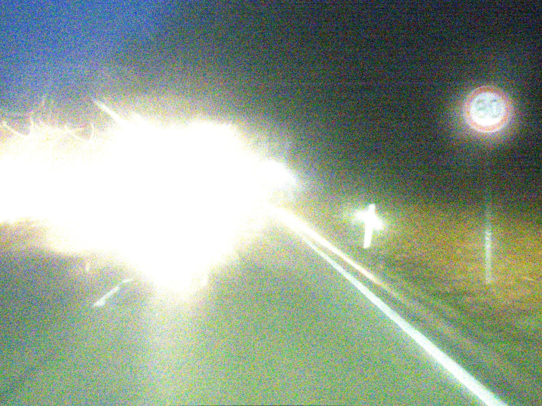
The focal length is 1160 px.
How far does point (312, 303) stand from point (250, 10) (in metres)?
33.9

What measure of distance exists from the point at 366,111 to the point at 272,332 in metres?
4.18

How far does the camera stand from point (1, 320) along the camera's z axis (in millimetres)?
12534

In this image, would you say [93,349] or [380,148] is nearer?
[93,349]

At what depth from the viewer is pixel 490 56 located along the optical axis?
14.7 metres

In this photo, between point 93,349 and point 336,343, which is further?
point 336,343

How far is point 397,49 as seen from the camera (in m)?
14.9

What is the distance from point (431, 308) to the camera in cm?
1475

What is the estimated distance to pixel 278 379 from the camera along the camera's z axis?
29.8ft

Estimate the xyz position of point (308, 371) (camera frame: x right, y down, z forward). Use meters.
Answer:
(0.30, 1.34, 9.30)

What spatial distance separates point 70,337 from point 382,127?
5.53 metres

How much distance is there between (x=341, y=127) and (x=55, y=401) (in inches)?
309

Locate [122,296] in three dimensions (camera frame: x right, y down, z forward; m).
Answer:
(-2.00, 1.26, 15.67)

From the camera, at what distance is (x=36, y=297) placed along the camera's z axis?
595 inches

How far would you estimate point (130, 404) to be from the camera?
7946mm

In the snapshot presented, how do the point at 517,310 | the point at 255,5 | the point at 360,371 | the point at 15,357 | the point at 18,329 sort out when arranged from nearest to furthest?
the point at 360,371 → the point at 15,357 → the point at 18,329 → the point at 517,310 → the point at 255,5

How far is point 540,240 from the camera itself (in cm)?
1468

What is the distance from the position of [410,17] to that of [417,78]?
2.56 ft

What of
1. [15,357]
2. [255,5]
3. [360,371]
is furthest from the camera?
[255,5]

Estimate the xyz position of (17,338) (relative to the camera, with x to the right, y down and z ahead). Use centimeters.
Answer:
(-243, 129, 1108)

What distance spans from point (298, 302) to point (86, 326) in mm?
3631

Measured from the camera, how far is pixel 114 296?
15201mm

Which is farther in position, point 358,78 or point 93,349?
point 358,78
